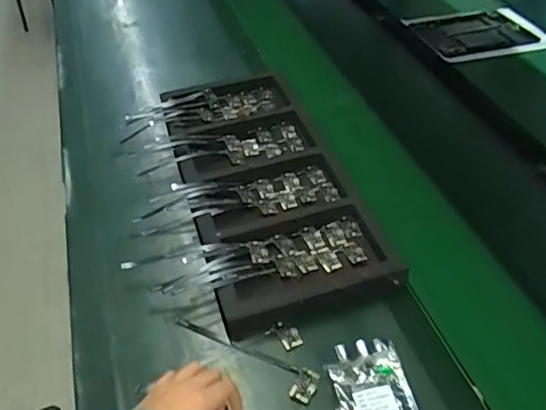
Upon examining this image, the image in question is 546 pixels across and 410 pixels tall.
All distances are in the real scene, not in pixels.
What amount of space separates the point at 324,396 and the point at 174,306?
21.2 centimetres

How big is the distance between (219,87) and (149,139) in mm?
178

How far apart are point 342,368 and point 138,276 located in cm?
26.9

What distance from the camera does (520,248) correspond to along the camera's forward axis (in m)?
0.941

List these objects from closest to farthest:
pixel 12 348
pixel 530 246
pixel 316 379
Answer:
1. pixel 316 379
2. pixel 530 246
3. pixel 12 348

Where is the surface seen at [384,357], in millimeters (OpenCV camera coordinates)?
(120, 165, 581)

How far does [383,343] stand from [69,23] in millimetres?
1084

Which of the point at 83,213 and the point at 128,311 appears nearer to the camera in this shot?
the point at 128,311

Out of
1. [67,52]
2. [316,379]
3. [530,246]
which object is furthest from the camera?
[67,52]

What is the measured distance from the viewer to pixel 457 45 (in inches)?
46.45

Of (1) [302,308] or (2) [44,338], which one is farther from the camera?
(2) [44,338]

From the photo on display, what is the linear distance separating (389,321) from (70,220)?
478 mm

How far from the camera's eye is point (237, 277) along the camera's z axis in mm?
645

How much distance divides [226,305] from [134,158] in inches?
13.51

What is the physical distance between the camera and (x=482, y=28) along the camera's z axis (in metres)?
1.261

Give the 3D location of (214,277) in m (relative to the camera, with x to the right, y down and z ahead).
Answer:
(-0.069, 0.087, 0.642)

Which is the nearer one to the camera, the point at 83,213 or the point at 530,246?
the point at 83,213

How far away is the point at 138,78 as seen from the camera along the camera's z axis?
106.7cm

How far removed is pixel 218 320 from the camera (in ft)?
2.224

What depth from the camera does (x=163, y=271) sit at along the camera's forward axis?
0.657 m

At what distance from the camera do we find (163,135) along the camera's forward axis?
2.928ft

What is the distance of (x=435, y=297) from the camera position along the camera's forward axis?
1.000 meters

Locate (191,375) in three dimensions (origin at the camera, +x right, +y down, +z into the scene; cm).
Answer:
(-7.8, 16.3, 51.6)
